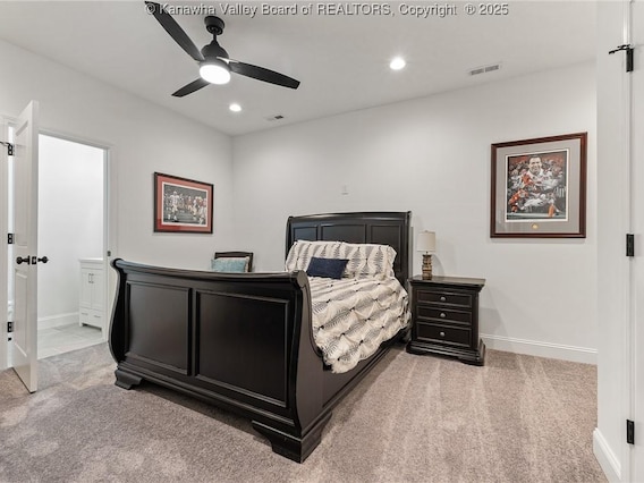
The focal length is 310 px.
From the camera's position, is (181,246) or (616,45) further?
(181,246)

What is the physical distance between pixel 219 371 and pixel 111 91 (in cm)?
343

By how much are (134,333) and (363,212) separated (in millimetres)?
2741

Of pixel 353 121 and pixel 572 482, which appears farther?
pixel 353 121

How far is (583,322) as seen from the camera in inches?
114

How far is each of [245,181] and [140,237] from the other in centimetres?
180

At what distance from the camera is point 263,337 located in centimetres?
177

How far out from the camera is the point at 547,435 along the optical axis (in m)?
1.78

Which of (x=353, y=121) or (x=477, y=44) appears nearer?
(x=477, y=44)

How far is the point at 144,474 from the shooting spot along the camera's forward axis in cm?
151

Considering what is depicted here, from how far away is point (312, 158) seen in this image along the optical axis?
4.42 m

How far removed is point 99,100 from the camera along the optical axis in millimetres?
3428

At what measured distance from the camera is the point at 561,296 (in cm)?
300

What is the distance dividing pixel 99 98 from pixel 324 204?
2831 millimetres

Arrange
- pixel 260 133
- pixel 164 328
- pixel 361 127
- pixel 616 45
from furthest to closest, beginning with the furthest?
pixel 260 133 → pixel 361 127 → pixel 164 328 → pixel 616 45

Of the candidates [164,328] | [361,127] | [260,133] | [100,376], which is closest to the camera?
[164,328]

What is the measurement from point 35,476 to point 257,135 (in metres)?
4.41

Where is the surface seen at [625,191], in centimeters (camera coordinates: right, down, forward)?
(131, -22, 131)

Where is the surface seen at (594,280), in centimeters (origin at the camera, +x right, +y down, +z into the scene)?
(255, 36, 286)

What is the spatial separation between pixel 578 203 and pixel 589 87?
3.58ft

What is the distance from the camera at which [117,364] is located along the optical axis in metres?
2.73

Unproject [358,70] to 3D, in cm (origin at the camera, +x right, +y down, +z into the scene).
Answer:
(37, -173, 313)

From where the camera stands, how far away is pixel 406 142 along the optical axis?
377 cm
